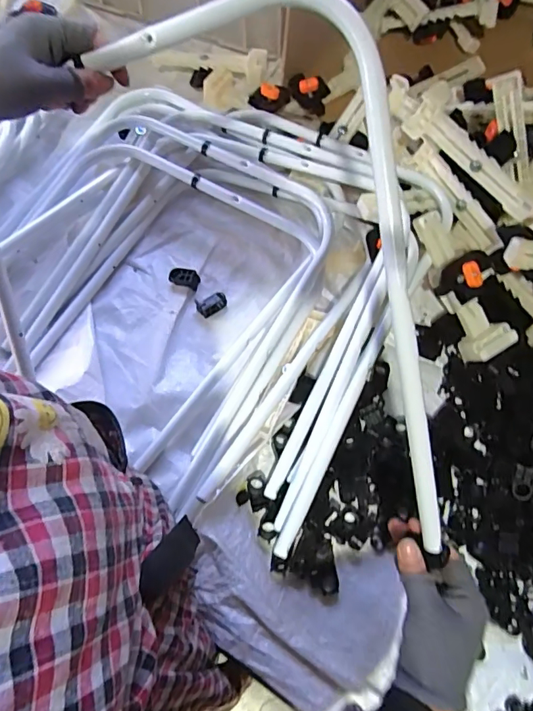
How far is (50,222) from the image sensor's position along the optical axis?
726 mm

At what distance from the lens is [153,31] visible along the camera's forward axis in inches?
14.15

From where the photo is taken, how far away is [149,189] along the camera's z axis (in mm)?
718

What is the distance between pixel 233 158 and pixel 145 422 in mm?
392

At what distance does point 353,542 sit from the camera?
54.7 cm

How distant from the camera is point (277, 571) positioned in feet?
1.761

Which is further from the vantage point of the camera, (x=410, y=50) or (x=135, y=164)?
(x=410, y=50)

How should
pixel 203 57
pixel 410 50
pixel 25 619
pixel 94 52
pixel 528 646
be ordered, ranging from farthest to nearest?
1. pixel 410 50
2. pixel 203 57
3. pixel 528 646
4. pixel 94 52
5. pixel 25 619

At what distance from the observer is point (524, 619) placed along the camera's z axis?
1.752 ft

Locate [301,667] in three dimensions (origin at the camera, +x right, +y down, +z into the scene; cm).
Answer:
(3.7, 33.0, 49.9)

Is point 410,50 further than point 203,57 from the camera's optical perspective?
Yes

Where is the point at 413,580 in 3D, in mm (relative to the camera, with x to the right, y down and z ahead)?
(122, 186, 390)

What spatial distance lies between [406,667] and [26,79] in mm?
546

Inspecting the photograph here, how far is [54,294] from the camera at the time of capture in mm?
677

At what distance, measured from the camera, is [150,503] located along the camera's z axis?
454mm

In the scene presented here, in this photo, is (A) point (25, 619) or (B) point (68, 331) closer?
(A) point (25, 619)

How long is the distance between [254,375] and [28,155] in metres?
0.544

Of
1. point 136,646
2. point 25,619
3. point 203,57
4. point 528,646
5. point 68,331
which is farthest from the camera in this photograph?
point 203,57

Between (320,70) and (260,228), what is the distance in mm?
364

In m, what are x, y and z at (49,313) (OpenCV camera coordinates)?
(-0.310, -0.060, 0.672)

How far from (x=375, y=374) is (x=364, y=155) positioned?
32.6cm

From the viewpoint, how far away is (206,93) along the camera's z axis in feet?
2.632

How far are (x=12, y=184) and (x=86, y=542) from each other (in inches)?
29.32
